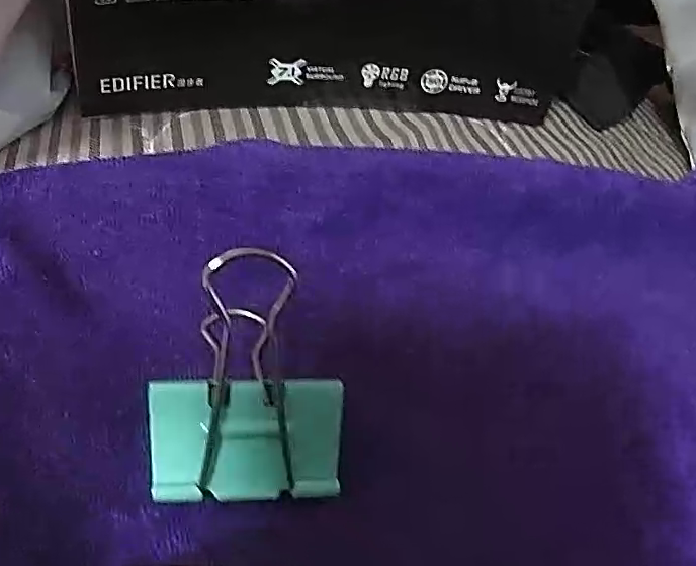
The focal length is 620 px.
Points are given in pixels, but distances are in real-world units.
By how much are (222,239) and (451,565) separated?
0.327ft

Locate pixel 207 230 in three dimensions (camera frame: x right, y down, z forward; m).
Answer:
(-0.036, -0.014, 0.160)

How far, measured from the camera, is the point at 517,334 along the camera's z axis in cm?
18.0

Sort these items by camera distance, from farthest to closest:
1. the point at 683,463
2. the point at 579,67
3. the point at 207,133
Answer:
the point at 579,67 > the point at 207,133 > the point at 683,463

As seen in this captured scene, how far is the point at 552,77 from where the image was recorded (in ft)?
0.884

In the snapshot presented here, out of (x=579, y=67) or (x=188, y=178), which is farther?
(x=579, y=67)

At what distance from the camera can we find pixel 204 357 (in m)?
0.151

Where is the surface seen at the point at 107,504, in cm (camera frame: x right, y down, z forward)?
(-5.0, 4.6, 11.8)

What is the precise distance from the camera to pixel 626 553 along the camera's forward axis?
0.458ft

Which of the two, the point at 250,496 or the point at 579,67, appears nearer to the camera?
the point at 250,496

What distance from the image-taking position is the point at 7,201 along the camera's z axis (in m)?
0.136

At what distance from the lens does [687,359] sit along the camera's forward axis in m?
0.194

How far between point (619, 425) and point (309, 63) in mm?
172

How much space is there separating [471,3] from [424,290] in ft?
0.431

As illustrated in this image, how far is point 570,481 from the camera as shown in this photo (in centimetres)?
15.1

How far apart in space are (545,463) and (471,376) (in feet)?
0.101

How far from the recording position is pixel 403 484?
0.459 feet

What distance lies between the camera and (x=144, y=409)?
0.137m

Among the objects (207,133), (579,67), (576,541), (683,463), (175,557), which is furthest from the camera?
(579,67)

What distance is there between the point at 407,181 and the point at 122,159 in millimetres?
77

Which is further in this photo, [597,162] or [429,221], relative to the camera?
[597,162]

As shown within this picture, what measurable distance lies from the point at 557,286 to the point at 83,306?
144 millimetres

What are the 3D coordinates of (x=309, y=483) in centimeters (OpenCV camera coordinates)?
(-0.8, 4.4, 13.1)
